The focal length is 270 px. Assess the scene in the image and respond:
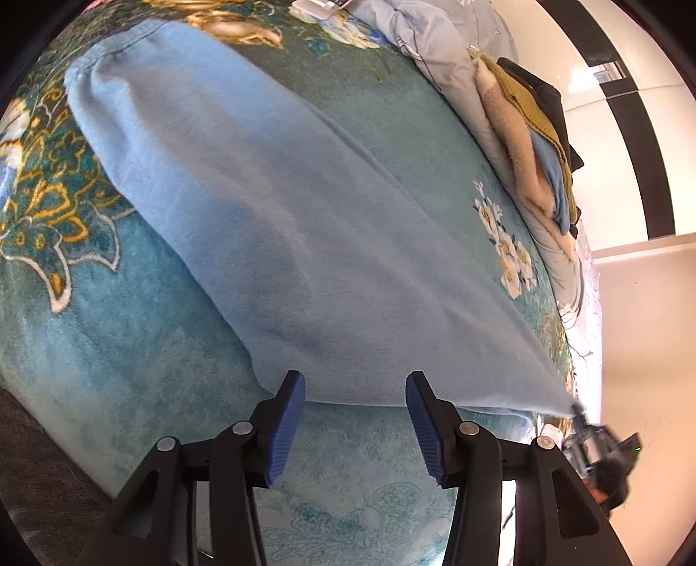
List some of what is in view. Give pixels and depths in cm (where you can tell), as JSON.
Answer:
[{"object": "teal floral blanket", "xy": [108, 340]}, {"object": "light blue garment", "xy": [278, 227], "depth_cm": 14.4}]

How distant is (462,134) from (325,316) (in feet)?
1.280

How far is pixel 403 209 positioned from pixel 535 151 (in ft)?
1.119

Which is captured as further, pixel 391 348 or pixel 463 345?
pixel 463 345

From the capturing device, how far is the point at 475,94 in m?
0.301

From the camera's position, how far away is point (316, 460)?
15.2cm

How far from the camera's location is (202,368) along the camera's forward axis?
0.123 metres

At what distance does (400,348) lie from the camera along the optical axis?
18.8 cm

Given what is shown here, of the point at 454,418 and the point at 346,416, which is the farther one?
the point at 346,416

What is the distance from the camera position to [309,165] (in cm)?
16.9

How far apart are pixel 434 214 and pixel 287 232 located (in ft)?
0.570

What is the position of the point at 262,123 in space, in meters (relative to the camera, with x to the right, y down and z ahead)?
(-0.064, -0.129, 0.148)

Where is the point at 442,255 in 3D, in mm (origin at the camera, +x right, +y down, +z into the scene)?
(83, -47, 236)

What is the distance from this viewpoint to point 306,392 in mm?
153

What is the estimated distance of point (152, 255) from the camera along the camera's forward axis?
0.112 meters

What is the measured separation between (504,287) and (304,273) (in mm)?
314

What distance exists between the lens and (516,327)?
0.293 metres

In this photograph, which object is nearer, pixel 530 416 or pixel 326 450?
pixel 326 450
